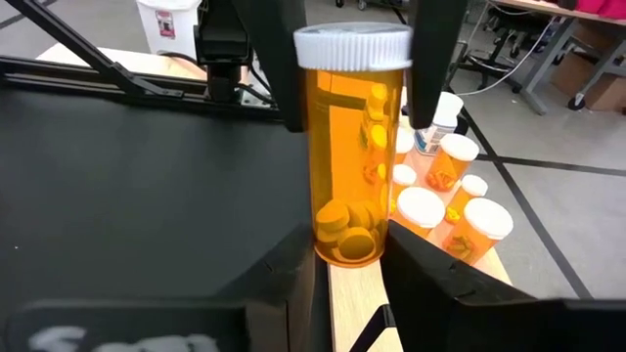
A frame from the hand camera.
Operator: Which of the spot at pixel 474,34 and the spot at pixel 548,188 is the camera farther from?
A. the spot at pixel 548,188
B. the spot at pixel 474,34
Robot: B
Operator: What's the depth of the spot at pixel 195,262 in this frame?
A. 17 centimeters
B. 24 centimeters
C. 34 centimeters
D. 12 centimeters
Robot: C
Operator: In this picture, how far from the camera is the spot at pixel 230,170?
A. 32 centimeters
B. 63 centimeters
C. 45 centimeters
D. 22 centimeters
Robot: C
